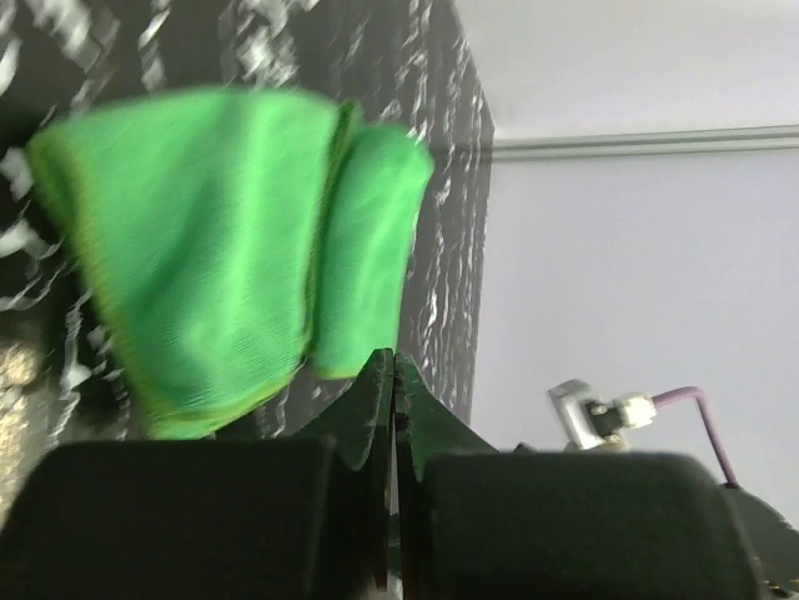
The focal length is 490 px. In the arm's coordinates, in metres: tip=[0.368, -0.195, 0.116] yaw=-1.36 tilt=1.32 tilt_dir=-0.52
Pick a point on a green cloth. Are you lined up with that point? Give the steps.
Green cloth: at (195, 203)
Going straight down, the gripper lands at: (211, 352)
Gap right in the image ≈ 0.008 m (measured parallel to the ground, though from here the point appears left of the landing spot)
Gap up in the image ≈ 0.055 m
Image right, in the arm's axes = (cos(yaw), sin(yaw)) = (cos(-1.36), sin(-1.36)) = (0.209, -0.978)
Image up, in the arm's axes = (-sin(yaw), cos(yaw)) = (0.978, 0.209)
Move = gap right × image right + gap up × image up = 0.008 × (0.209, -0.978) + 0.055 × (0.978, 0.209) = (0.055, 0.004) m
Goal = tip + move = (0.368, -0.195) + (0.055, 0.004) = (0.423, -0.191) m
Length of the move = √(0.055² + 0.004²) = 0.055 m
Lined up (within 0.02 m)? 0.055 ≥ 0.02, so no
